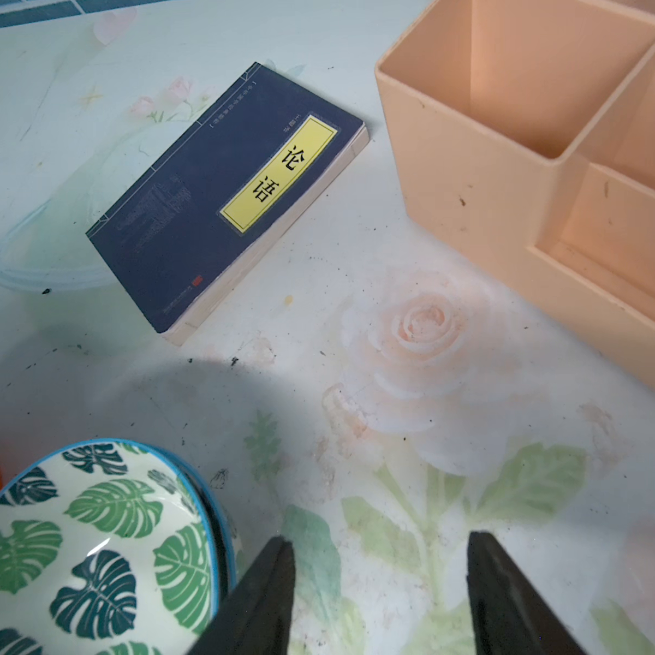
**What's the lateral misalignment of the leaf-print bowl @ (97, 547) relative to the jaws?
A) right: 14 centimetres
B) left: 14 centimetres**
B

**11 centimetres forward along the gripper axis — would that still leave it short of the leaf-print bowl?
A) No
B) Yes**
A

